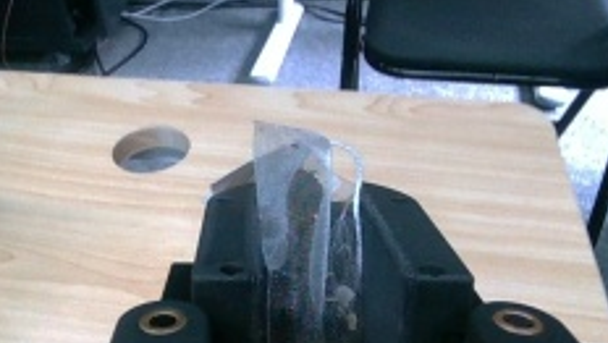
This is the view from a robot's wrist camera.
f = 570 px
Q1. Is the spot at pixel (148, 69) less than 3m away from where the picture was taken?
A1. Yes

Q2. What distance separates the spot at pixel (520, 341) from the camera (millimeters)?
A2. 70

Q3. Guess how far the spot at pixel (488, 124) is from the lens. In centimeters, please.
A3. 38.0

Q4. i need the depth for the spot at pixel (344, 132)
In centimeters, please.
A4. 37.4

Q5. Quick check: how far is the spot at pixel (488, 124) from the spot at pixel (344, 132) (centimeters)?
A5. 9.2

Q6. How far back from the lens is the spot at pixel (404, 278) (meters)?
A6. 0.078

